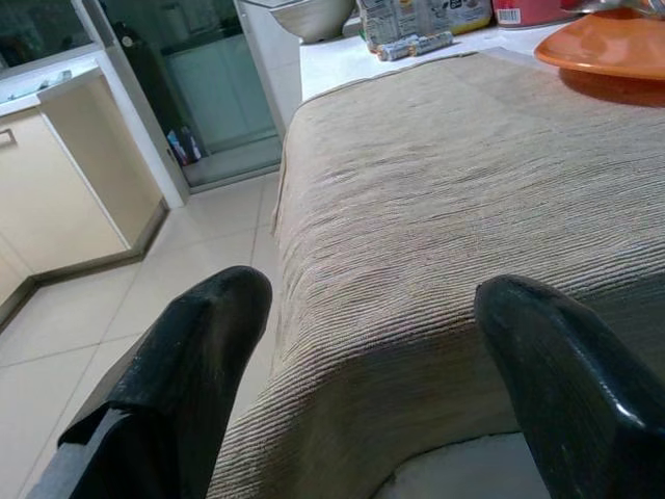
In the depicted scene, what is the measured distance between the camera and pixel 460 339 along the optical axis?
12.8 cm

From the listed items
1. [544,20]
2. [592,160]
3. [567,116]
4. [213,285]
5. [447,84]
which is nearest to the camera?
[213,285]

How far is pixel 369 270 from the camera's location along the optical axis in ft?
0.505

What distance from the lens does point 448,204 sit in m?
0.180

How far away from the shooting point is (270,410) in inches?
5.20

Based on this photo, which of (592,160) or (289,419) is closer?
(289,419)

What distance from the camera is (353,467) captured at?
0.153m

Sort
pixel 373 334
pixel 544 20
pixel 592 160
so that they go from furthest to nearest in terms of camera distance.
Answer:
1. pixel 544 20
2. pixel 592 160
3. pixel 373 334

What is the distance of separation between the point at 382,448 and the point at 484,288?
8.8 centimetres

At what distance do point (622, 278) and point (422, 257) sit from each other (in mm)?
61

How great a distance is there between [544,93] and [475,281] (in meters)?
0.185

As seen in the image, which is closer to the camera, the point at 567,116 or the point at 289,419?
the point at 289,419

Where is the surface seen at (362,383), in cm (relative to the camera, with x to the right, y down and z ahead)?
(0.8, 4.2, 13.1)

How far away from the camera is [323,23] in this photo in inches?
27.11

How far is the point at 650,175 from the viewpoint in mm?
159

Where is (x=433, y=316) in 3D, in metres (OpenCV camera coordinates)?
(0.030, 0.021, 0.128)

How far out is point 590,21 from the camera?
1.063 ft

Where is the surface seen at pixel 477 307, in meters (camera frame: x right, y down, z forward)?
(0.035, 0.014, 0.104)

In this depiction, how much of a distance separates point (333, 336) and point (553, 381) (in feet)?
0.235

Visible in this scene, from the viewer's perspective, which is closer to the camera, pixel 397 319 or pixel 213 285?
pixel 213 285

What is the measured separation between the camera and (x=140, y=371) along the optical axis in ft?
0.199

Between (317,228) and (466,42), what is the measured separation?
1.172 feet

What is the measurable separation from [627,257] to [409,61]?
364 millimetres
